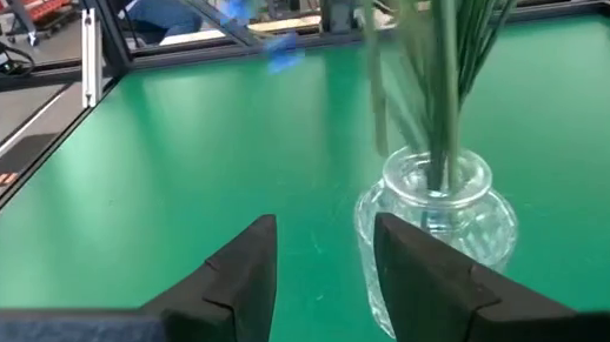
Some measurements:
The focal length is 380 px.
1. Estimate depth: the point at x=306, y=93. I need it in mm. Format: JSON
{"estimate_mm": 478}
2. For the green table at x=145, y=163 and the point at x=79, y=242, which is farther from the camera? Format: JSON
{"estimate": "green table at x=145, y=163"}
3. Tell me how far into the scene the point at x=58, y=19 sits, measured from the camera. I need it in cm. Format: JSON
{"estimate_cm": 411.4}
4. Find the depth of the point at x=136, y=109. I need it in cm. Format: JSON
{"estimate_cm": 50.0}
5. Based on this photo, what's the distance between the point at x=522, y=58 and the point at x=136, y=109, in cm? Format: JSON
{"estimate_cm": 49.7}
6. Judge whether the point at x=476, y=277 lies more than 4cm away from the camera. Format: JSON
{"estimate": true}
